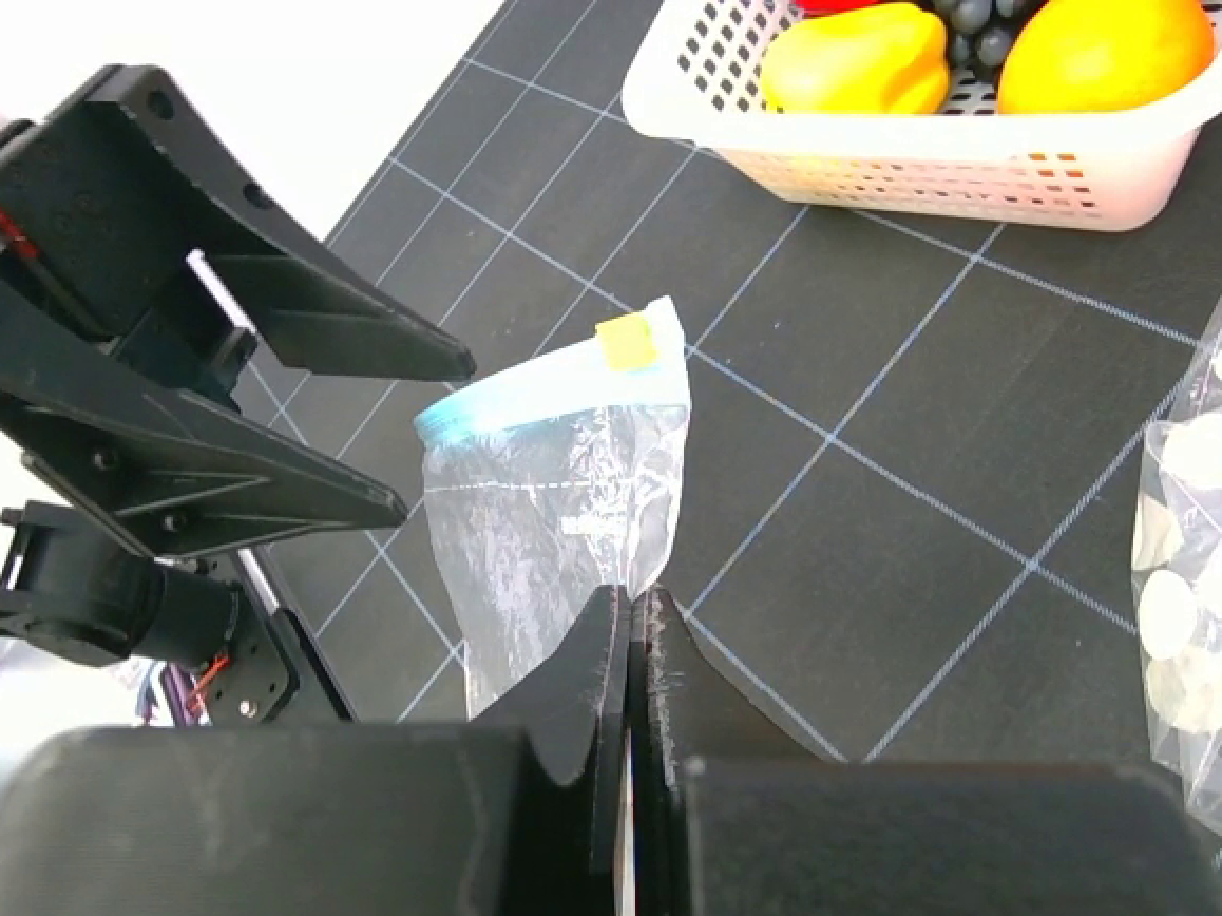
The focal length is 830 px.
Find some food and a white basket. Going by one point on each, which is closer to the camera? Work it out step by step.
Food: at (876, 58), depth ≈ 37.4 cm
White basket: at (1096, 169), depth ≈ 29.4 cm
Compare the depths: 29.4 < 37.4
Closer: white basket
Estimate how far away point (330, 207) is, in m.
0.740
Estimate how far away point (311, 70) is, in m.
0.698
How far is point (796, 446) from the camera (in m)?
0.400
